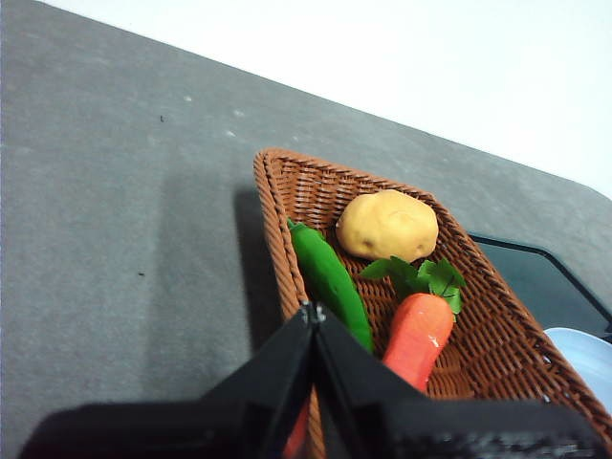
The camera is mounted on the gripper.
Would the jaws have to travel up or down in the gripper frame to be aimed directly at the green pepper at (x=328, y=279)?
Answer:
It's down.
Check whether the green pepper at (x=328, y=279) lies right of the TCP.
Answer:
Yep
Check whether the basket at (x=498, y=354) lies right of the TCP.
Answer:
Yep
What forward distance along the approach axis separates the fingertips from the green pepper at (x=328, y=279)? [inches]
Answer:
5.9 inches along the approach axis.
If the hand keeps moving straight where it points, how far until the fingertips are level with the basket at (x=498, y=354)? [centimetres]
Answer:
14.5 centimetres ahead.
